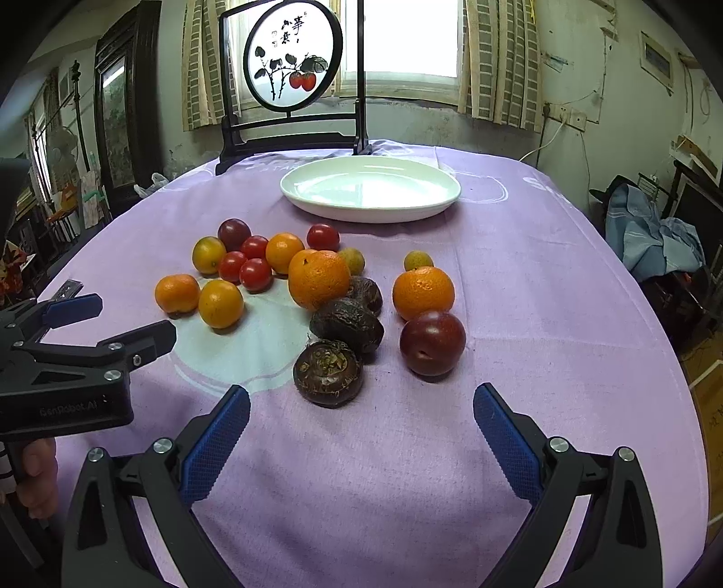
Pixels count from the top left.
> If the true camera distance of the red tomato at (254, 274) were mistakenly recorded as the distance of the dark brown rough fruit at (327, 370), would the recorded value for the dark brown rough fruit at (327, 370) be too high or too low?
too high
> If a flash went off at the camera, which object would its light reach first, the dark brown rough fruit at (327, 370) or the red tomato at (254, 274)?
the dark brown rough fruit
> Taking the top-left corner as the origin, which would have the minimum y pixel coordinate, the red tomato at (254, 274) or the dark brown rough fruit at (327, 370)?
the red tomato
